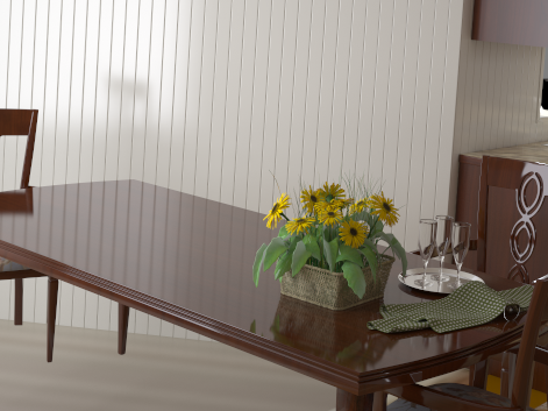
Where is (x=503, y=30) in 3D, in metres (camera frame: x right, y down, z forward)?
(0.86, -0.65, 3.75)

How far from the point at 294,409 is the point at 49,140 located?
147 centimetres

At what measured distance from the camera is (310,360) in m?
1.95

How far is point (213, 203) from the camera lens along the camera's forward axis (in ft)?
10.3

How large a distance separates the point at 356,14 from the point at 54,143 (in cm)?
132

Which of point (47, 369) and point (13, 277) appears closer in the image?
point (13, 277)

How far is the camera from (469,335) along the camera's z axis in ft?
6.82

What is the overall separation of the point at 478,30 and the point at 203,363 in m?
1.62

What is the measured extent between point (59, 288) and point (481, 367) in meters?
2.38

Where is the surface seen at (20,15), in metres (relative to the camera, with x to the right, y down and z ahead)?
(-1.00, -0.75, 4.14)

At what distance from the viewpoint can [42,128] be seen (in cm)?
421

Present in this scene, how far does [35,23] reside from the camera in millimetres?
4134

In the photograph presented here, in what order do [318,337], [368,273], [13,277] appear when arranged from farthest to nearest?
[13,277] → [368,273] → [318,337]

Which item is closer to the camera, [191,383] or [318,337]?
[318,337]

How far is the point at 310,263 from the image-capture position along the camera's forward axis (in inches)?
90.7

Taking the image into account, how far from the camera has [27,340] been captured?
4.18 m

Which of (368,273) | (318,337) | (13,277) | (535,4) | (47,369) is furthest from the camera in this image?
(47,369)

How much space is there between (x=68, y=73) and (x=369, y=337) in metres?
2.45

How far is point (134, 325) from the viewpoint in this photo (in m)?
4.30

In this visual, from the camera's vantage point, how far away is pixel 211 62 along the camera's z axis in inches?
158

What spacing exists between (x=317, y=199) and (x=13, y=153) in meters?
2.28

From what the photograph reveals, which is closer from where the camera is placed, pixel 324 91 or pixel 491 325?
pixel 491 325

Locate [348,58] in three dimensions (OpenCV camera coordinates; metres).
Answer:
(0.28, -0.56, 3.90)
